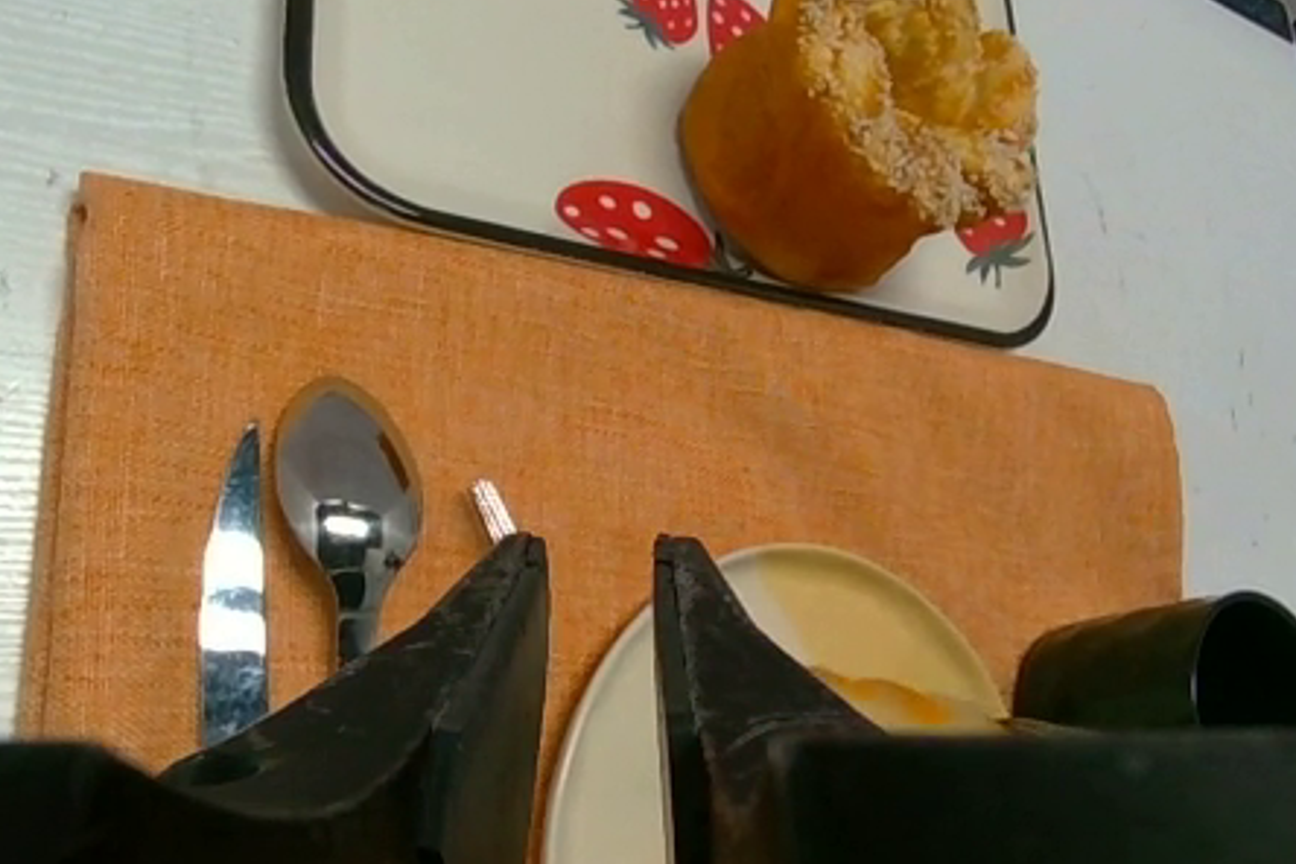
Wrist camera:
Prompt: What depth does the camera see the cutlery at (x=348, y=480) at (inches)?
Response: 12.7 inches

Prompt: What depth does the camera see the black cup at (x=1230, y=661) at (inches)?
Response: 17.2 inches

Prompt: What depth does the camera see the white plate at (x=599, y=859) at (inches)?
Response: 13.2 inches

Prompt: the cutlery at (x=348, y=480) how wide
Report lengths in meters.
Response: 0.038 meters

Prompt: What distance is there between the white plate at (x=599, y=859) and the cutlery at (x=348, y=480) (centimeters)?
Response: 13.3 centimeters

